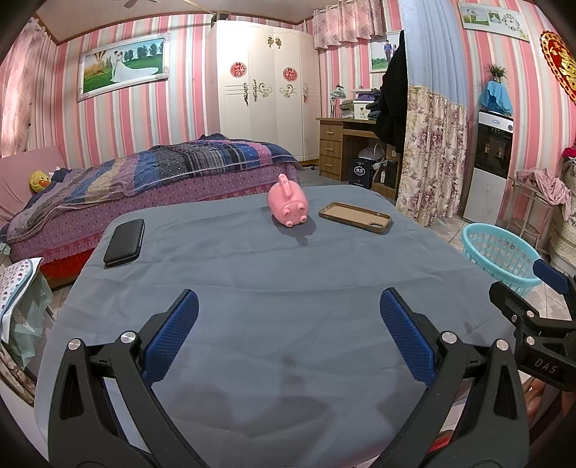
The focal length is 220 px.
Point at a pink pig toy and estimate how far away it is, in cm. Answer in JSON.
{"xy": [287, 198], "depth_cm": 41.1}
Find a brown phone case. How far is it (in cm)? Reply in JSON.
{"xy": [374, 221], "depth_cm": 43.8}
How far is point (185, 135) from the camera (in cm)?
266.6
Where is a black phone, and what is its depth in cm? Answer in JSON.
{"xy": [125, 246], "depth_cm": 34.9}
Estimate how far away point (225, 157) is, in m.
1.229
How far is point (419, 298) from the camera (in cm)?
25.0
